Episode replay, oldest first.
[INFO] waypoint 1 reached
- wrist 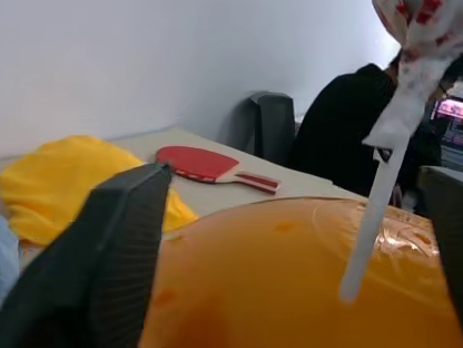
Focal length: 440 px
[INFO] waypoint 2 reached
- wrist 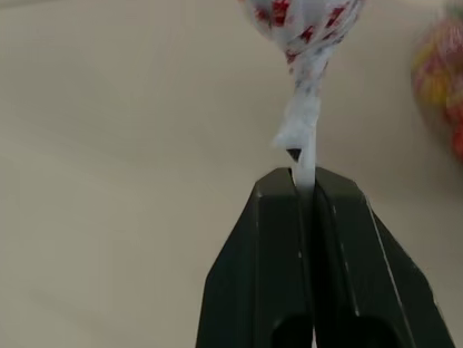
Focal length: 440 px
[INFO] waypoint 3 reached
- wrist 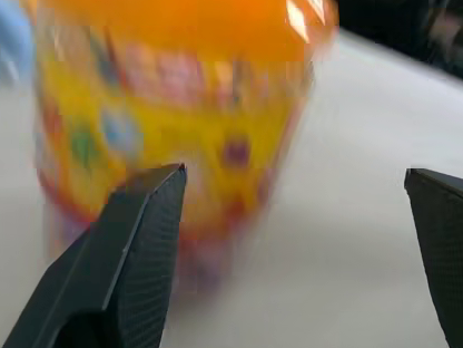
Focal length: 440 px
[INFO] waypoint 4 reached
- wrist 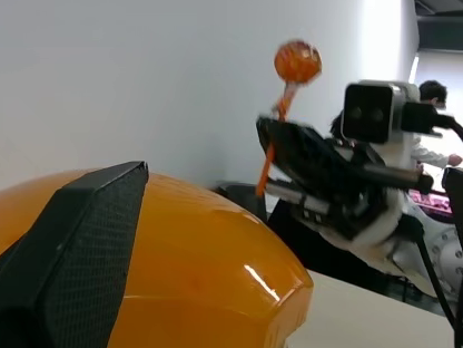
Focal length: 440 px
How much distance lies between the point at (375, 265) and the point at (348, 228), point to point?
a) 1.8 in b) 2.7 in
b

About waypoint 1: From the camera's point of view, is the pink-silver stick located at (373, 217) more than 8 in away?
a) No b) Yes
a

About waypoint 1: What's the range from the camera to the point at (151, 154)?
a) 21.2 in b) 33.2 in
b

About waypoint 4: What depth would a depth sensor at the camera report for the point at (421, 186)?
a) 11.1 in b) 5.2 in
a

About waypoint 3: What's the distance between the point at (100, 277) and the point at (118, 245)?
0.2 in

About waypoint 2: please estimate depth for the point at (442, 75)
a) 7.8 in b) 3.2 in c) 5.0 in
a

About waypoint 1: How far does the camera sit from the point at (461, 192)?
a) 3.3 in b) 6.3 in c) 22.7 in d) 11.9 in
a

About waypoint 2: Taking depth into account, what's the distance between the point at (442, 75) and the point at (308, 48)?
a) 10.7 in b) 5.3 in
b

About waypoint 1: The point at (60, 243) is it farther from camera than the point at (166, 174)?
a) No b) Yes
a

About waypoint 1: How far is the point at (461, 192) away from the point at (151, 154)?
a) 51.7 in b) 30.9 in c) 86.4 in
b

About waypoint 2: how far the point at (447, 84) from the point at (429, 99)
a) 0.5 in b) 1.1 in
a

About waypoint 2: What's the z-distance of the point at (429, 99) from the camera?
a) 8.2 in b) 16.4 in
a

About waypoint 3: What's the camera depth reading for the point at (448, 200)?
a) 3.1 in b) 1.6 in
a

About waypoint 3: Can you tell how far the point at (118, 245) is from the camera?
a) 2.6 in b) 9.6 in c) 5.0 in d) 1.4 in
a

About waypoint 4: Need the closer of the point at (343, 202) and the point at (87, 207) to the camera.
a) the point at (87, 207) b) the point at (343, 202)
a

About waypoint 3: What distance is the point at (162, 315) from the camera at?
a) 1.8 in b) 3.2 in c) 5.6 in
b

